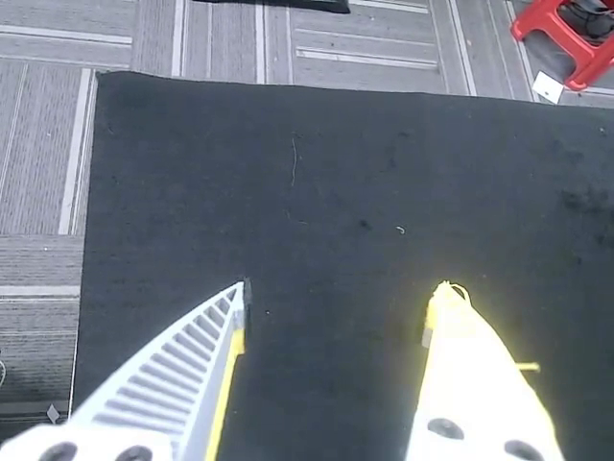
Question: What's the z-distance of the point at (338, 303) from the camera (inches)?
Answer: approx. 13 inches

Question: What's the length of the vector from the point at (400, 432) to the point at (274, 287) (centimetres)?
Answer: approx. 14 centimetres

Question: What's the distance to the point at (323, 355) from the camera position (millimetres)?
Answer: approx. 319 millimetres

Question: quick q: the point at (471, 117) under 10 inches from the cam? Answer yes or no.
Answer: no

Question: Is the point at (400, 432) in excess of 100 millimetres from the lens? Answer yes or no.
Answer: yes

